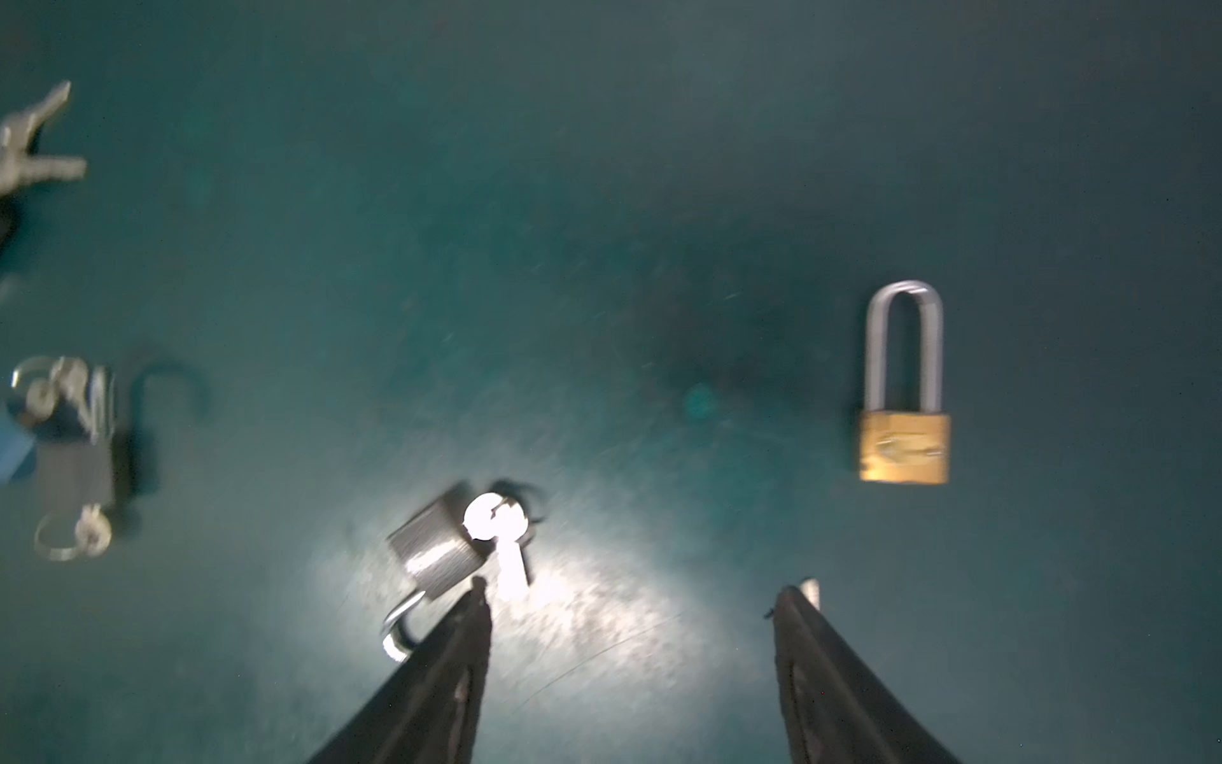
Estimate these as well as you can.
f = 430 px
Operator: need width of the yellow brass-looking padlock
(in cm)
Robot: 3.0cm.
